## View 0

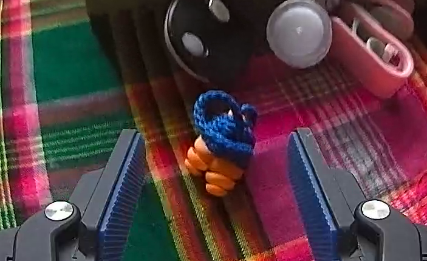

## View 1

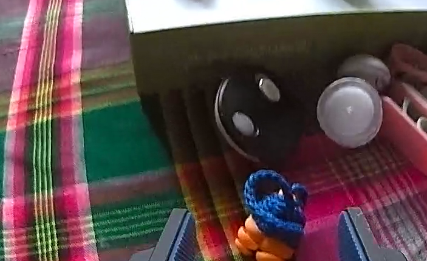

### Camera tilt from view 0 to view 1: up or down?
up

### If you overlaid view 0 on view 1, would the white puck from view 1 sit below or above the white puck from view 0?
below

